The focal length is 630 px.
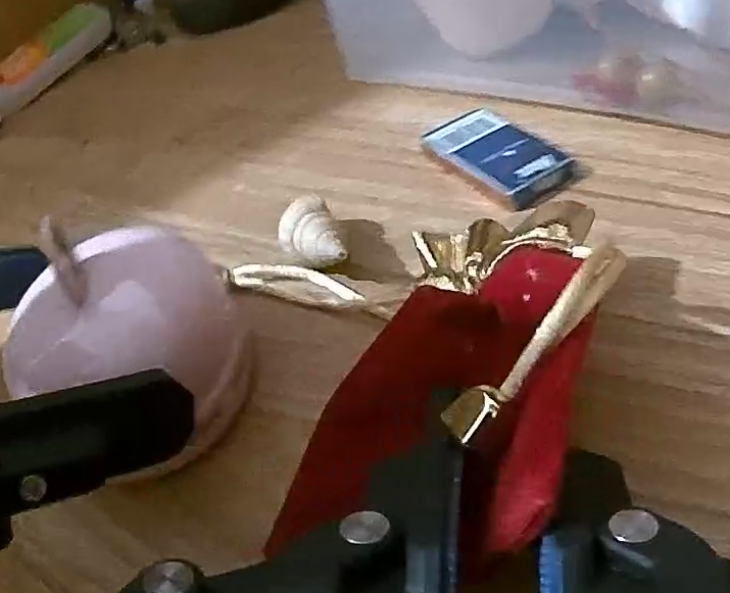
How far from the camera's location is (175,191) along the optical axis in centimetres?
23.5

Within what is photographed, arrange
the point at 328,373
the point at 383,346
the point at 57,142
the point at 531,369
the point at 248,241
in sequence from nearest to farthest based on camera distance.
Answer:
the point at 531,369 < the point at 383,346 < the point at 328,373 < the point at 248,241 < the point at 57,142

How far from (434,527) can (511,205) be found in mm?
120

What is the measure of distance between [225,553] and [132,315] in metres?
0.053

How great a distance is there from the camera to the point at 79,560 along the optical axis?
0.131 metres

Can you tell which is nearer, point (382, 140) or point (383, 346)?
point (383, 346)

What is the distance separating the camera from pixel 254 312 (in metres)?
0.177

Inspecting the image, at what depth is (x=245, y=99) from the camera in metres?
0.281

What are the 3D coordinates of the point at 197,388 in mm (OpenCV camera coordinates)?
(-37, 20, 133)

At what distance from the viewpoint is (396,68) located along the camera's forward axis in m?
0.246

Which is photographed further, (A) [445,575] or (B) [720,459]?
(B) [720,459]

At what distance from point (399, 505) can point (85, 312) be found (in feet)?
0.274

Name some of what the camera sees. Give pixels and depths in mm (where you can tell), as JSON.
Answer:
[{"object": "seashell", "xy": [311, 226], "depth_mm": 177}, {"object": "red velvet pouch", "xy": [498, 389]}]

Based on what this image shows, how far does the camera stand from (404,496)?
0.284ft

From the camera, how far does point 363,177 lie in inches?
8.33

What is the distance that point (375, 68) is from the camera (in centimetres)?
25.3

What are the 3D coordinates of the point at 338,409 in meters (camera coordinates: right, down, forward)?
(-0.005, 0.022, 0.120)

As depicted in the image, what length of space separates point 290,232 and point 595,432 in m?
0.101
